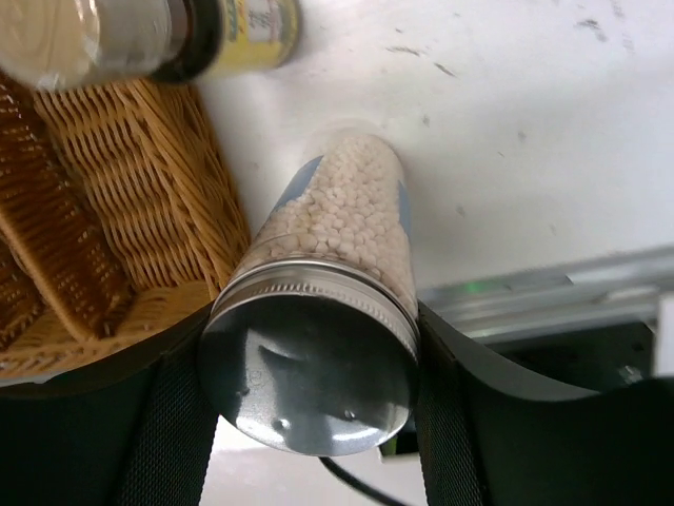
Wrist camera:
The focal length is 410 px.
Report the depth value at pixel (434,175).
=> about 23.3 centimetres
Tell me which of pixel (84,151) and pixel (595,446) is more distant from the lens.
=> pixel (84,151)
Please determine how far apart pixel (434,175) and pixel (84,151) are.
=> about 20.2 centimetres
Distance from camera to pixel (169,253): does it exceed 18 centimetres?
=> yes
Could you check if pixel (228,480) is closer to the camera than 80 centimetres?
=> yes
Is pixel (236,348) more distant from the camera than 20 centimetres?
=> no
